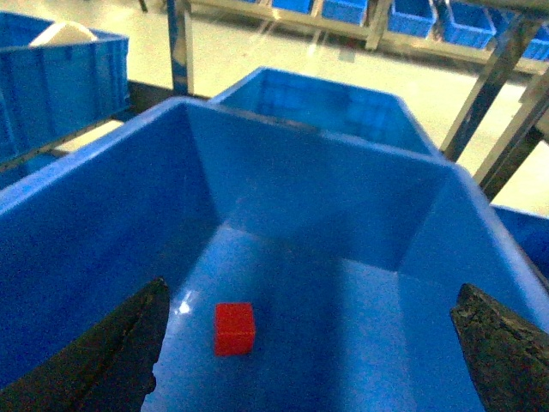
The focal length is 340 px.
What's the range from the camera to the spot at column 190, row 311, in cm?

About 37.3 centimetres from the camera.

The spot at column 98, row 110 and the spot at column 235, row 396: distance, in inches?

Just about 27.1 inches.

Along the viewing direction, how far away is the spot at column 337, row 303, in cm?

The spot at column 337, row 303 sits about 42.1 centimetres away.

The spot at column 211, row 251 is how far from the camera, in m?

Around 0.454 metres.

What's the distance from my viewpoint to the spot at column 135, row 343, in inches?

The spot at column 135, row 343 sits about 3.1 inches away.

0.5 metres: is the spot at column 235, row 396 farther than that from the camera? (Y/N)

N.

